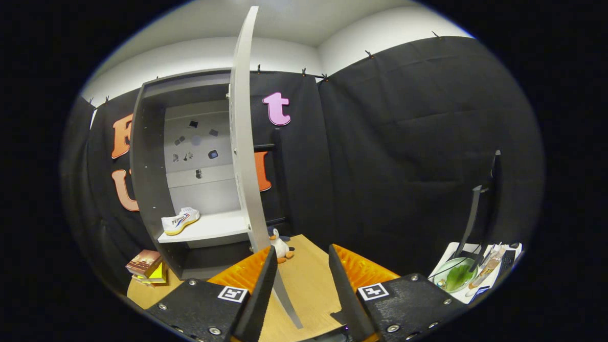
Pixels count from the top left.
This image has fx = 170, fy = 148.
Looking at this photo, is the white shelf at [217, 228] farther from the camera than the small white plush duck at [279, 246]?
no

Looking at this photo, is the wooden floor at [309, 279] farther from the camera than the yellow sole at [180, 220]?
yes

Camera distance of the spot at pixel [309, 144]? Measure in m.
1.132 m

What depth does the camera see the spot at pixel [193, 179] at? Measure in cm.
64.0 cm

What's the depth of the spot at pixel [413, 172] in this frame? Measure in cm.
73.2 cm

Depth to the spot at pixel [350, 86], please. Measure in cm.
99.0 cm

